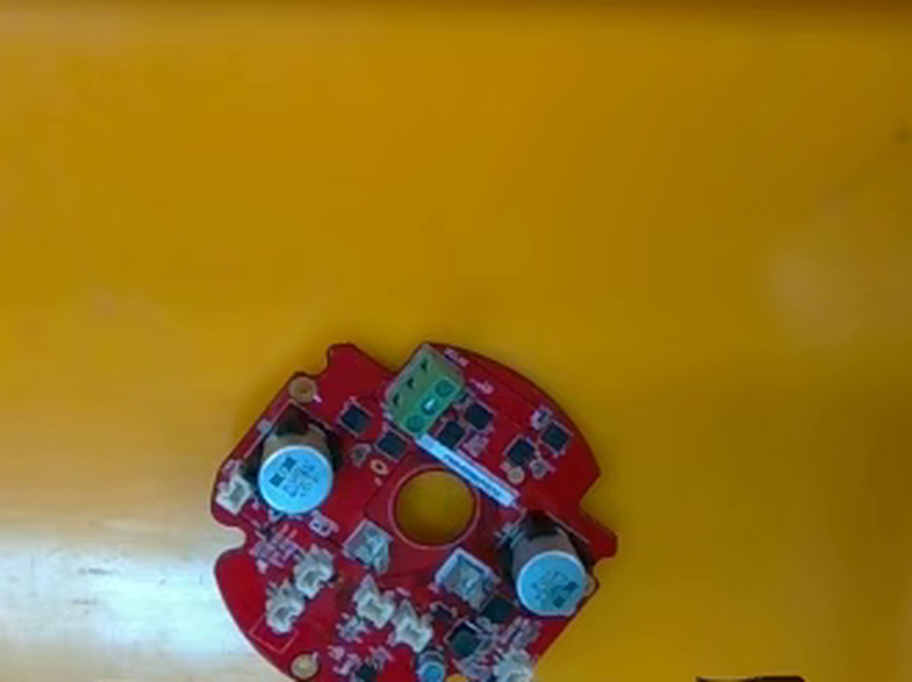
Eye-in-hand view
how wide would u say the red circuit board is
(Unit: centimetres) Answer: 9.0 cm
